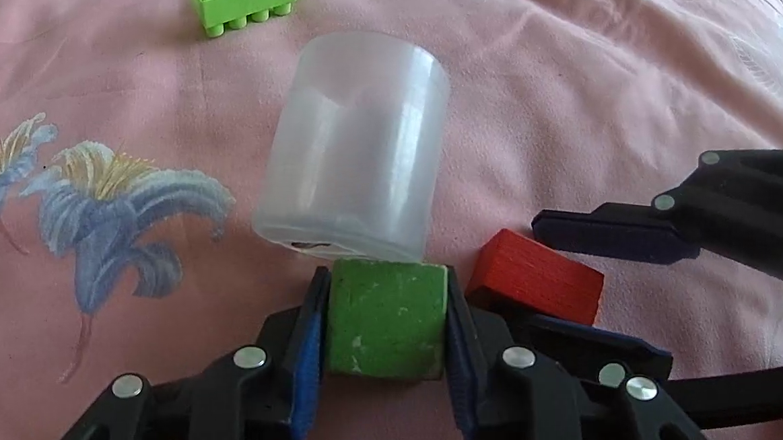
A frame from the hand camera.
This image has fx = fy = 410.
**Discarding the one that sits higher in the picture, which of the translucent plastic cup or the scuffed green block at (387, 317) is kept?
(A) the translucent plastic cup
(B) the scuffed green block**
(B)

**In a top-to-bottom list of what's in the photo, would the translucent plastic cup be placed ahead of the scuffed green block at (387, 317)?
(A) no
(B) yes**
(B)

